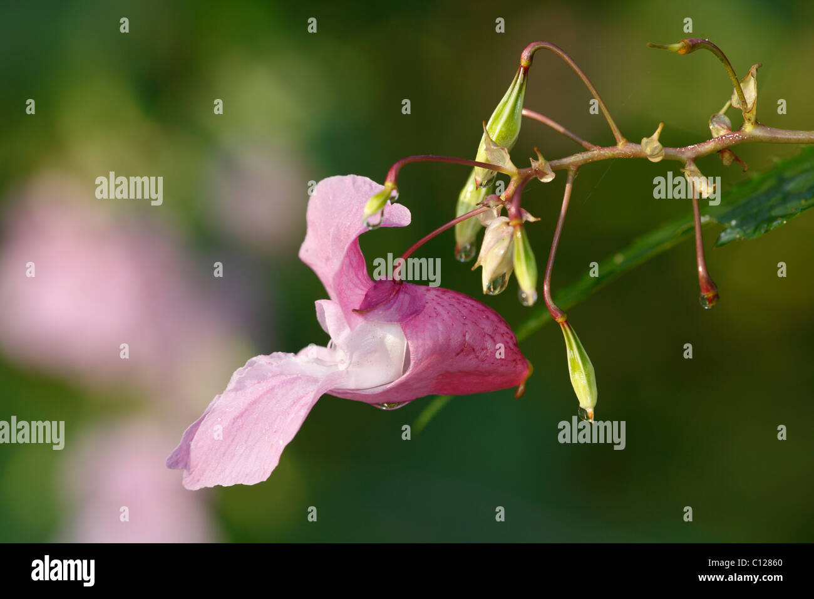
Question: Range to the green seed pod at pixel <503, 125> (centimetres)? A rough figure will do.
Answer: 12 cm or so.

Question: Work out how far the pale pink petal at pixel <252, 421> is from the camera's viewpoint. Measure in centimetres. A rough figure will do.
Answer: Approximately 11 cm.

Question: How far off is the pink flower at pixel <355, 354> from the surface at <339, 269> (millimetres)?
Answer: They're about 9 mm apart.

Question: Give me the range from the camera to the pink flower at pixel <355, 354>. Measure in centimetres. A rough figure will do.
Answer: 12 cm.

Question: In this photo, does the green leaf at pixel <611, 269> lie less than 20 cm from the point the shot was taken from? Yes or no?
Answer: Yes.

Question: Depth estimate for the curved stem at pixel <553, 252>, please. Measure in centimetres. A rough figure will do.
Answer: It's 12 cm away.

